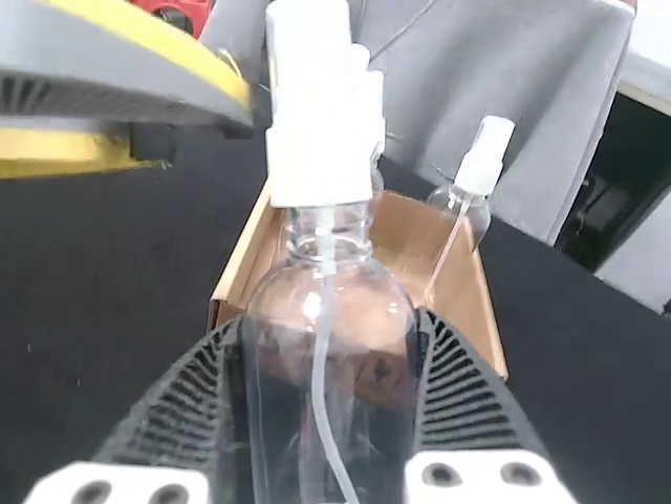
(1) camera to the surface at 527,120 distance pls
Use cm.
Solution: 53.3 centimeters
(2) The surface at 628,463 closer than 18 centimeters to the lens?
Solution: no
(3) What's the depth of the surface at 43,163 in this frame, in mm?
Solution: 126 millimeters
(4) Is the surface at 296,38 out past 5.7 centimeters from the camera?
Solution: yes
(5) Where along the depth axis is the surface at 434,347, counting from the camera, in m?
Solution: 0.107 meters
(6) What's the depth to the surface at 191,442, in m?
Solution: 0.085 meters
